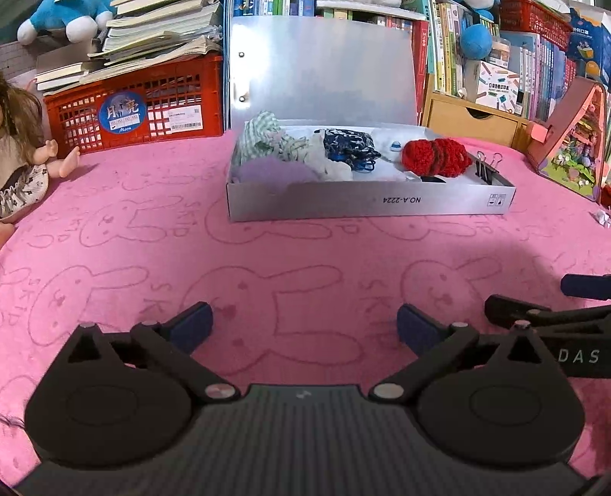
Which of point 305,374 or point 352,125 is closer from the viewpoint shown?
point 305,374

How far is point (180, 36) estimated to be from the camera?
31.7cm

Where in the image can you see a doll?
[19,153]

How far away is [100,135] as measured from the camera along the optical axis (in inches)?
16.16

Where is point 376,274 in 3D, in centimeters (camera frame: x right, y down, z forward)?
(4.8, 2.4, 19.0)

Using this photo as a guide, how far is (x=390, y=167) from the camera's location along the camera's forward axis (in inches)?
13.06

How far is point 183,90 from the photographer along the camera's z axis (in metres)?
0.396

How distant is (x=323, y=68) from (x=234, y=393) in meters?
0.474

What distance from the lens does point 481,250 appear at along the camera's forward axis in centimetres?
21.7

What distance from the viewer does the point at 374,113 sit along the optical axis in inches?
17.59

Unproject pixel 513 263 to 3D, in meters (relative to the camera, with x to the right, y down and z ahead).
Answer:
(0.184, 0.021, 0.203)

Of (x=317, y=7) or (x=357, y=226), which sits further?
(x=317, y=7)

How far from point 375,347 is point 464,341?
7.2 cm

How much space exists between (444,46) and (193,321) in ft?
2.124

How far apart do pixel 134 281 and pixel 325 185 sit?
6.32 inches

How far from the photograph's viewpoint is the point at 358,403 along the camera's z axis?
5.5cm

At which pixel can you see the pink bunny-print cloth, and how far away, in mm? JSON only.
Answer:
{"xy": [152, 244], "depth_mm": 206}

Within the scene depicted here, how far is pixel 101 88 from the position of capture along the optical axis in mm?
357

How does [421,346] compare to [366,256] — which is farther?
[366,256]
